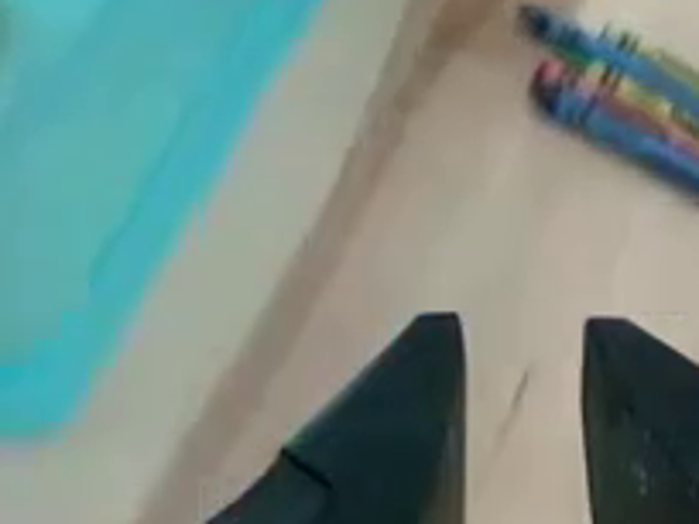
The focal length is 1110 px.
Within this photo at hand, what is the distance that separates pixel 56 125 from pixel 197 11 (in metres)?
0.06

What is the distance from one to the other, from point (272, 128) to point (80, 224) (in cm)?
6.6

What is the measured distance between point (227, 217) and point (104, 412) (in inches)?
2.67

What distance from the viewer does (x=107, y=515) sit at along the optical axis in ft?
0.94

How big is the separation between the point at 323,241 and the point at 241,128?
0.04 metres

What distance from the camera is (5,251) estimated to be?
320 millimetres

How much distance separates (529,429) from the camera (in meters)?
0.31

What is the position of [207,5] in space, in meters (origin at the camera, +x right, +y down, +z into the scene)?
(-0.047, -0.086, 0.371)

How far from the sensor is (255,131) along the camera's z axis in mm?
349

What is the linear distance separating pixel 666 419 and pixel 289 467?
2.8cm

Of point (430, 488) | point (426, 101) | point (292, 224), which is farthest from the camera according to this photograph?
point (426, 101)

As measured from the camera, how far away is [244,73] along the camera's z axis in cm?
31.4

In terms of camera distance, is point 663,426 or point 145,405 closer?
point 663,426

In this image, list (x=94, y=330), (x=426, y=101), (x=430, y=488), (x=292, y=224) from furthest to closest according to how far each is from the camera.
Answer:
(x=426, y=101), (x=292, y=224), (x=94, y=330), (x=430, y=488)

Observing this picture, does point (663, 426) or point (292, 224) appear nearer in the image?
point (663, 426)

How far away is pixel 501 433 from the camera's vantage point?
0.31m

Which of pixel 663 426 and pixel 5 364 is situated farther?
pixel 5 364

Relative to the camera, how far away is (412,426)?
8.1 centimetres

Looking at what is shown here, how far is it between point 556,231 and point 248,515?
0.28 meters

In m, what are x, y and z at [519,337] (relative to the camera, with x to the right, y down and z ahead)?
(0.049, 0.021, 0.321)

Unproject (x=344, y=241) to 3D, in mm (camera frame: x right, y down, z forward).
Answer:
(-1, -7, 332)

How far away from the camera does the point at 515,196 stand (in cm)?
34.5

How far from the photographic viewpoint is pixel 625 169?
0.35 m
